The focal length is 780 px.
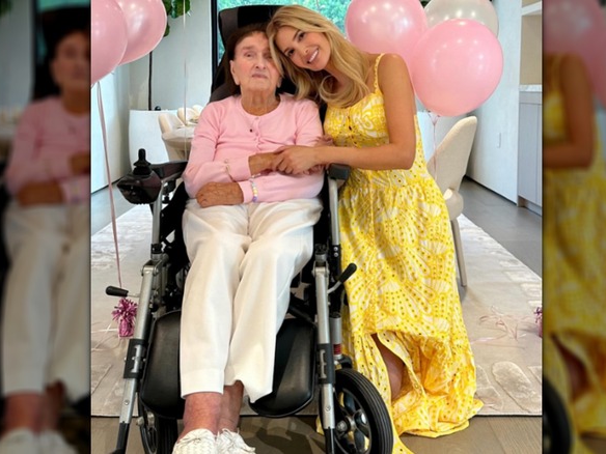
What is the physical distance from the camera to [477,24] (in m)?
2.27

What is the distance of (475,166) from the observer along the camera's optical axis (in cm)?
345

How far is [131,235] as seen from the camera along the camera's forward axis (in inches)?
120

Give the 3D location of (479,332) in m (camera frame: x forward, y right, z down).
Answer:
(2.72, 0.62, 0.37)

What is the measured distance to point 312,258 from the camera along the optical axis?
6.08ft

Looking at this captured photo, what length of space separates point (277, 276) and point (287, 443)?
55 centimetres

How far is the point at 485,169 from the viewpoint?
3518 millimetres

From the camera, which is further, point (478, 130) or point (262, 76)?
point (478, 130)

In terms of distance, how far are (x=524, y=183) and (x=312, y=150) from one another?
6.38ft

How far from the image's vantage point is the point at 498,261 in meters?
3.40

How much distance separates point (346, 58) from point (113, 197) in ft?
3.66

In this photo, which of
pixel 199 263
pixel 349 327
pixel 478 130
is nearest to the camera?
pixel 199 263

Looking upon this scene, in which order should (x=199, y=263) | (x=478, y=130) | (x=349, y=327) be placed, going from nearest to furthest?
1. (x=199, y=263)
2. (x=349, y=327)
3. (x=478, y=130)

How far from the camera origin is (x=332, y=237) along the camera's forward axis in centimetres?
177

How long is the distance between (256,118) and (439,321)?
0.71m

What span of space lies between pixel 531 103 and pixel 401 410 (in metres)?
1.62

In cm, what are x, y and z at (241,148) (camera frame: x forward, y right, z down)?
(202, -16, -20)

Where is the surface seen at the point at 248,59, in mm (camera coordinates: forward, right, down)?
(2052, -143, -439)

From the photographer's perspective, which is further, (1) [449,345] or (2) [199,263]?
(1) [449,345]

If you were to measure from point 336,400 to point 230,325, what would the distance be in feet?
1.05

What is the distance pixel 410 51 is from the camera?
90.3 inches

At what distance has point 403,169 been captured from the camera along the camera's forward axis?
1947mm

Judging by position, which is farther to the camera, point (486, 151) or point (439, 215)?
point (486, 151)
